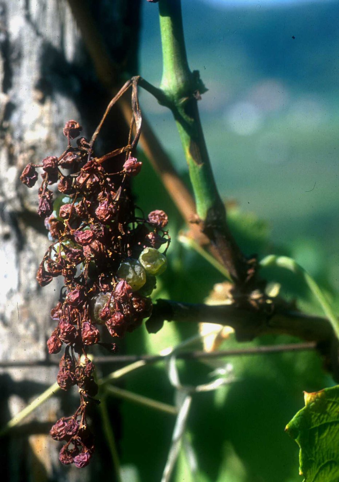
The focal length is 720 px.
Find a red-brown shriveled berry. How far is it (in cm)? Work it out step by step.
Position in the image: (64, 428)
Edges: (51, 436), (78, 421)
Size in the image = sqrt((78 - 51)^2 + (436 - 421)^2) = 31 px
Actual size: about 1.2 cm
Distance = focal length * actual size / size in the image = 720 * 1.2 / 31 = 27.9 cm
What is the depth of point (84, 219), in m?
0.285
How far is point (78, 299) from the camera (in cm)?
27.9
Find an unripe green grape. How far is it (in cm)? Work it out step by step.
Position in the image: (100, 305)
Edges: (94, 322), (108, 291)
Size in the image = sqrt((108 - 94)^2 + (322 - 291)^2) = 34 px
Actual size: about 1.3 cm
Distance = focal length * actual size / size in the image = 720 * 1.3 / 34 = 27.5 cm
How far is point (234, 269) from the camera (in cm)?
36.1
